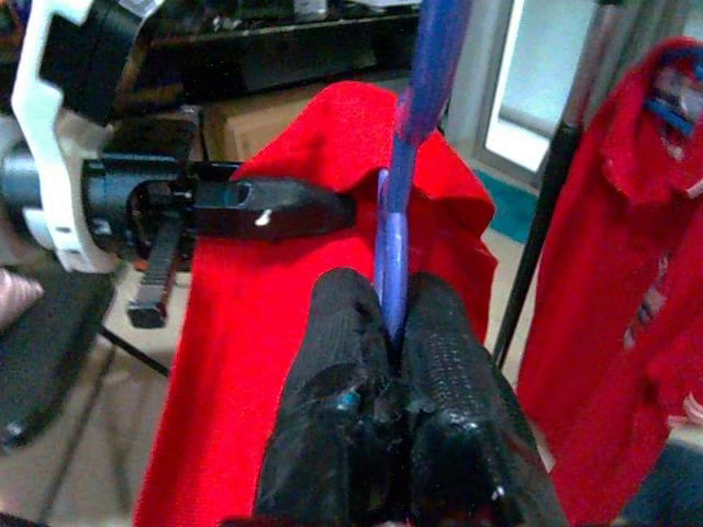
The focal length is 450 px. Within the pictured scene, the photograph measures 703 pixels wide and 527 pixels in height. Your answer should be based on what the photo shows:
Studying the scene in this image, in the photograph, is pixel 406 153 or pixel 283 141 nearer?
pixel 406 153

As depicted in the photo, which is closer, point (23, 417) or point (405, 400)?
point (405, 400)

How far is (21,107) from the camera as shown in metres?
0.150

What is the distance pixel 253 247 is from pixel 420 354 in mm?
140

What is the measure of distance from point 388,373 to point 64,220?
0.157 meters

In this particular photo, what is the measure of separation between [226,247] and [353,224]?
0.181 feet

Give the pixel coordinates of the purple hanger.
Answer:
(395, 242)

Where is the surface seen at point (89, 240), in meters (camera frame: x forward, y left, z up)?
(0.181, 0.105, 0.007)

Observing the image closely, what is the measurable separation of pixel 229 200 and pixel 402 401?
5.38 inches

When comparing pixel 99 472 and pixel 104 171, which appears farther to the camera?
pixel 99 472

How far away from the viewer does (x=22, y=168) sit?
0.171m

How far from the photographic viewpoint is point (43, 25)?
0.451 ft

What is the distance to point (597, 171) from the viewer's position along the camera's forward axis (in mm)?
510

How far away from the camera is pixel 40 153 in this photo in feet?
0.520

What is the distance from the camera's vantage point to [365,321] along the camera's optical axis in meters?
0.070

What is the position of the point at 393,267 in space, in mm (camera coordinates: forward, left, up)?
(79, -8, -2)

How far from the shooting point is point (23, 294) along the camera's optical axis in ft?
2.725

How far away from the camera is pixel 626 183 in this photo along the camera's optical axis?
45.4cm
